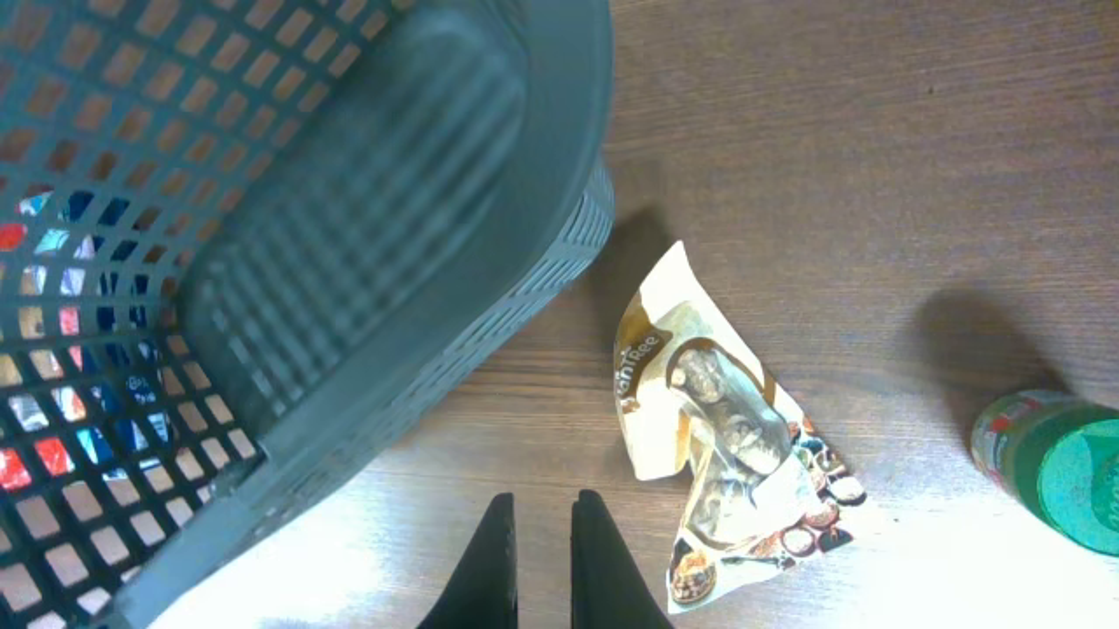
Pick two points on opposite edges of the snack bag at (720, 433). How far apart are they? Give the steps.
True size ≈ 20.1 cm
Edges: (655, 267), (776, 574)
Size in the image = √((776 - 655)² + (574 - 267)²) = 330 px
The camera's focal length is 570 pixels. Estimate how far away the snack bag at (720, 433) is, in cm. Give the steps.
Distance from the camera = focal length × true size / size in the image = 570 × 20.1 / 330 = 34.7 cm
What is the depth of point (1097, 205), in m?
0.32
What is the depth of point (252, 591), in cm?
52.7
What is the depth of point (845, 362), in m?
0.37
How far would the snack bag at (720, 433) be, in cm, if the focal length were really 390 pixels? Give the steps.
Distance from the camera = focal length × true size / size in the image = 390 × 20.1 / 330 = 23.8 cm
